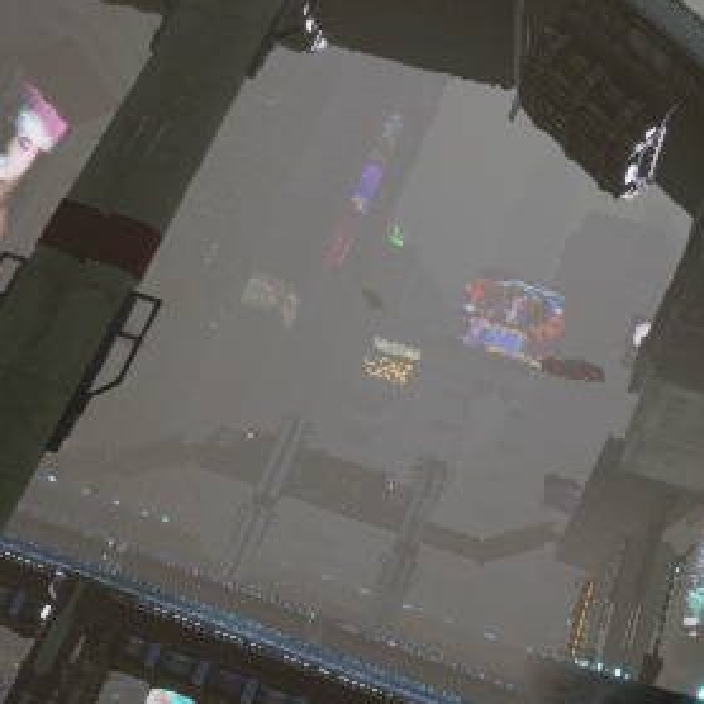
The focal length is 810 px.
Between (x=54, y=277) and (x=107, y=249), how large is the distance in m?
1.15

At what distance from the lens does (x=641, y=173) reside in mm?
20715

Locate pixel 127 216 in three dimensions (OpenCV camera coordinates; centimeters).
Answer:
(-438, -282, 1741)

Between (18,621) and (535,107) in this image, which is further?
(18,621)

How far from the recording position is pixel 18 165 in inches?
2932

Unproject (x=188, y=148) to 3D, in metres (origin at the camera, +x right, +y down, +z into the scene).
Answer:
(-3.29, -4.38, 17.84)

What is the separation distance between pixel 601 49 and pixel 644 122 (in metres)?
2.32

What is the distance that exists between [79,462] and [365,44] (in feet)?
222

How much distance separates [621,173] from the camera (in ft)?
64.9

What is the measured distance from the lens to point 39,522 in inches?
2200

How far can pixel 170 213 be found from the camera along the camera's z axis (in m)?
17.8

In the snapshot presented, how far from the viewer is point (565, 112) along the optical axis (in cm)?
2059

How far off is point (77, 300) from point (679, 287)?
19523mm

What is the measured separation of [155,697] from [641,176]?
79.0 ft

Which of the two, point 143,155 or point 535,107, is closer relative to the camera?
point 143,155

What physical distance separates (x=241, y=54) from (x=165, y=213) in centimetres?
413

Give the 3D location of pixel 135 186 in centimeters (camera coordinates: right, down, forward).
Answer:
(-430, -350, 1767)

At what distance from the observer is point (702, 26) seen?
60.7ft

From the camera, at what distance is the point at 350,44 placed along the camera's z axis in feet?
84.0

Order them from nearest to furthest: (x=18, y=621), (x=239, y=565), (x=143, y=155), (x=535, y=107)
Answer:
(x=143, y=155) < (x=535, y=107) < (x=18, y=621) < (x=239, y=565)

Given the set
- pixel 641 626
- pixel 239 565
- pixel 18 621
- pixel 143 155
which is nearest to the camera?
pixel 143 155

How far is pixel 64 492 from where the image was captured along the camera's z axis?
72360mm

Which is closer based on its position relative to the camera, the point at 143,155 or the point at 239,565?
the point at 143,155
